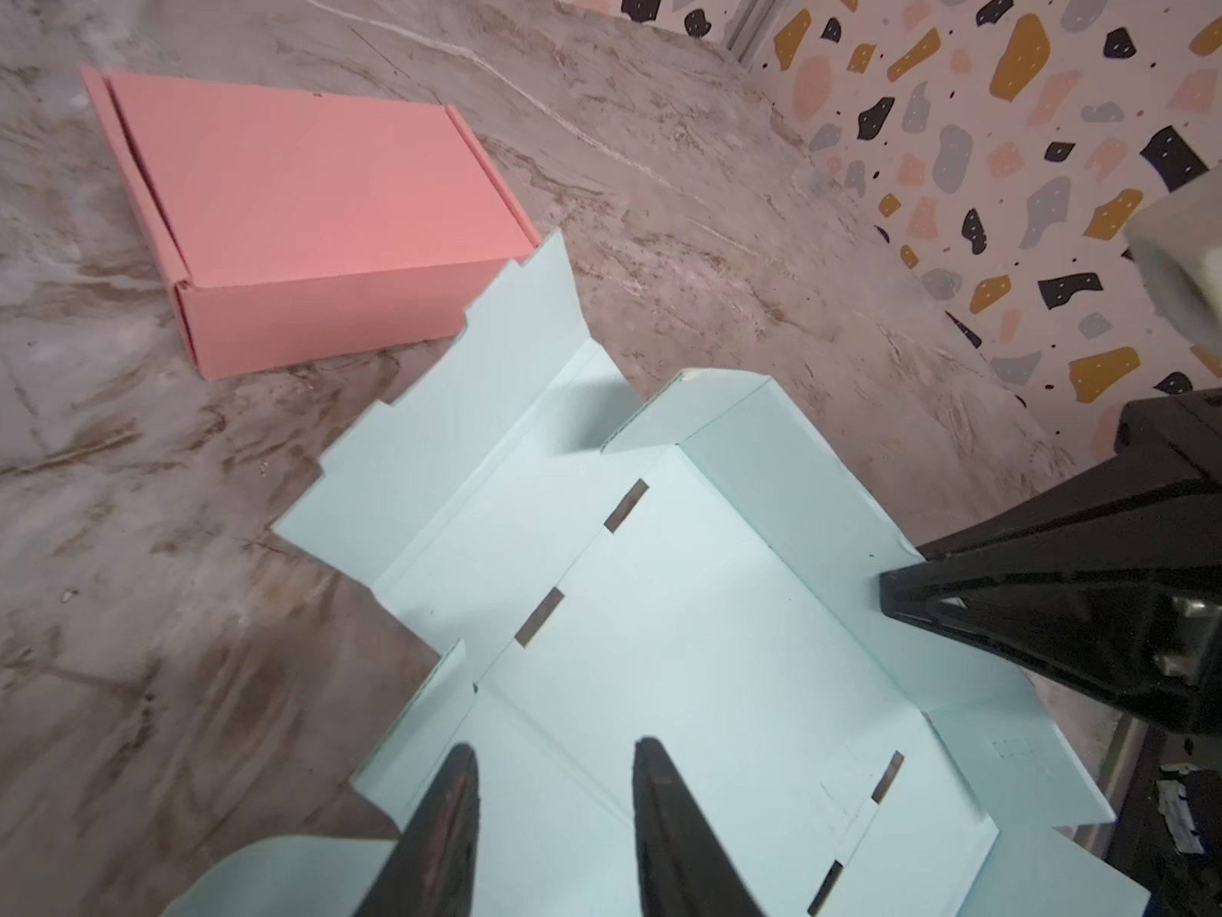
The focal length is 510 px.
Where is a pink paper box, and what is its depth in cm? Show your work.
Location: (332, 218)
Edge pixels: (141, 225), (489, 160)
Size in pixels = sqrt((489 - 141)^2 + (225 - 160)^2) = 354 px
True size: about 15.4 cm
Distance from the camera = focal length * true size / size in pixels = 510 * 15.4 / 354 = 22.2 cm
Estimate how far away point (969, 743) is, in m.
0.199
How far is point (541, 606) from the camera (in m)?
0.160
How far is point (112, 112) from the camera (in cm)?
18.4
